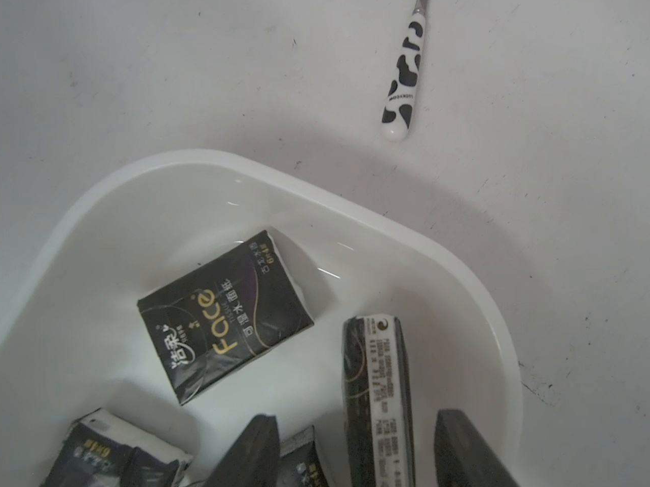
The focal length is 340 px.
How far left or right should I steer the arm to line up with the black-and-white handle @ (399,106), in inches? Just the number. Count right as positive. 1.5
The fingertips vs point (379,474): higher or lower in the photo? higher
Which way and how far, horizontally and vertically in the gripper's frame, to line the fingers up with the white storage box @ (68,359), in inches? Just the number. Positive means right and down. [-4.5, 0.9]
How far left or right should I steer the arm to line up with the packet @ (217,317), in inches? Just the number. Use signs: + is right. -2.1
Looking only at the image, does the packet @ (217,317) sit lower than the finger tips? no
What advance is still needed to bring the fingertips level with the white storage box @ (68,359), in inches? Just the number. 1.7
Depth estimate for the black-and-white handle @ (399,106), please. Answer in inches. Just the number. 7.7
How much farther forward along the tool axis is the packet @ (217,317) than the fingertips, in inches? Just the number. 2.2
